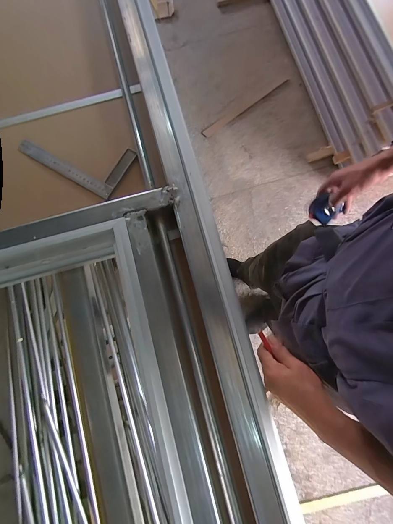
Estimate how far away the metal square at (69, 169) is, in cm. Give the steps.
Edge pixels: (23, 140), (114, 190)
Real size ≈ 22.6 cm
Size in the image = √((114 − 23)² + (190 − 140)²) = 104 px
Focal length ≈ 240 px
Distance from the camera = focal length × real size ÷ size in the image = 240 × 22.6 ÷ 104 = 52.2 cm
